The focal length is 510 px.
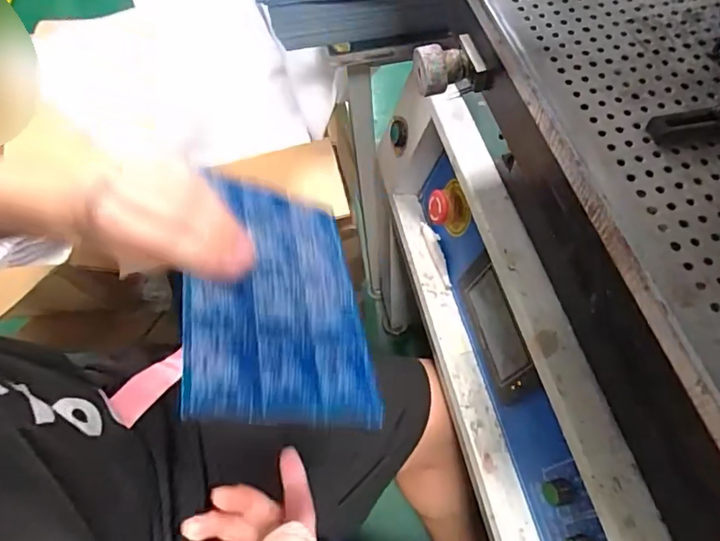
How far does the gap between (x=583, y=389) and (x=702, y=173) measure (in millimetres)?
197

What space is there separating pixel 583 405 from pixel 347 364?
0.578 feet

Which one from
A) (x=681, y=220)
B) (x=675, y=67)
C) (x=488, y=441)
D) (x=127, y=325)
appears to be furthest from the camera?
(x=127, y=325)

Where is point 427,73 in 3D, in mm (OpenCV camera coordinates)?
(47, -137, 338)

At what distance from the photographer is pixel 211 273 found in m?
0.341

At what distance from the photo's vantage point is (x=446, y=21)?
0.541 metres

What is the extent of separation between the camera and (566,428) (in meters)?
0.377

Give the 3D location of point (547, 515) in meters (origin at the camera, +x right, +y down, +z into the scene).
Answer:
(0.162, 0.206, 0.461)

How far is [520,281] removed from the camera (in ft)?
1.402

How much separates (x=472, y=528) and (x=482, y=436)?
31.8cm

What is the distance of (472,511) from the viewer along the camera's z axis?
2.437 feet

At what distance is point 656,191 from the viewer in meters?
0.239

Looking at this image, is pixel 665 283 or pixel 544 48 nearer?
pixel 665 283

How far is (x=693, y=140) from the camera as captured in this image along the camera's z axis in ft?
0.812

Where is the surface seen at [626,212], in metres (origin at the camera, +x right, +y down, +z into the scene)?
(0.126, -0.028, 0.235)

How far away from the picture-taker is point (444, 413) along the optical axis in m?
0.625

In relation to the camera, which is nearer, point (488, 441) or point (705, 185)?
point (705, 185)

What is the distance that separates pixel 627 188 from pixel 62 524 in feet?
1.184

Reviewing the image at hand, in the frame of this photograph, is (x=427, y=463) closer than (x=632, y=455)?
No

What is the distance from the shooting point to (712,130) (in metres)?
0.247

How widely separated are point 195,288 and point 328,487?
1.128ft

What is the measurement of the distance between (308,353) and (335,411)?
0.042 m

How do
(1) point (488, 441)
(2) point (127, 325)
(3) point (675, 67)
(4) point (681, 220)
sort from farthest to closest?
(2) point (127, 325) → (1) point (488, 441) → (3) point (675, 67) → (4) point (681, 220)
